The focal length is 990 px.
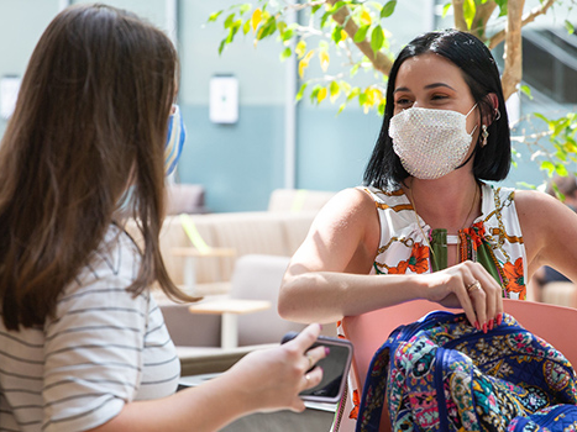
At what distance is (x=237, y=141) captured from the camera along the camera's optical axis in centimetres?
949

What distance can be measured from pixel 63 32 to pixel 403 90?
0.68 metres

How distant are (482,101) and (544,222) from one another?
230 millimetres

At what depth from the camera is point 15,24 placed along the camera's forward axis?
11.2 metres

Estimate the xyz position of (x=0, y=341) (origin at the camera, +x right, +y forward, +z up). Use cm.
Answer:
(-30, 105, -13)

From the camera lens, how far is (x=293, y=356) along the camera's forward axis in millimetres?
1144

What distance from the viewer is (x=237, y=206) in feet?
31.9

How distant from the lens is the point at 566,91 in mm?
7515

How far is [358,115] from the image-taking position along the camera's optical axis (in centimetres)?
861

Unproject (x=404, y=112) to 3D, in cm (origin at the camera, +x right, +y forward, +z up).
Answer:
(19, 161, 17)

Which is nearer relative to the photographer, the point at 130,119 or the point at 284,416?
the point at 130,119

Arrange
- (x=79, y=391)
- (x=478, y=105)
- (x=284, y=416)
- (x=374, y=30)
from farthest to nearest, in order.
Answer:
(x=284, y=416)
(x=374, y=30)
(x=478, y=105)
(x=79, y=391)

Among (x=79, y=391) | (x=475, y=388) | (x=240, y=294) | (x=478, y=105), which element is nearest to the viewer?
(x=79, y=391)

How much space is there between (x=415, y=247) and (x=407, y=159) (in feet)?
0.51

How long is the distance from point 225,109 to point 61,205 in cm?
851

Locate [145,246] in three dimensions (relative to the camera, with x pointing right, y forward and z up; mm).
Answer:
(-158, 1105, -34)

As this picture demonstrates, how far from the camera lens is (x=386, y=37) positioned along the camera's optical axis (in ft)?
7.89

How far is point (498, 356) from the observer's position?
1.29 m

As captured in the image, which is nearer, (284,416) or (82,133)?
(82,133)

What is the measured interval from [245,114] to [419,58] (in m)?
7.87

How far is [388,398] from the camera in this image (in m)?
1.26

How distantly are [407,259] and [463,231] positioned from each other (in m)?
0.11
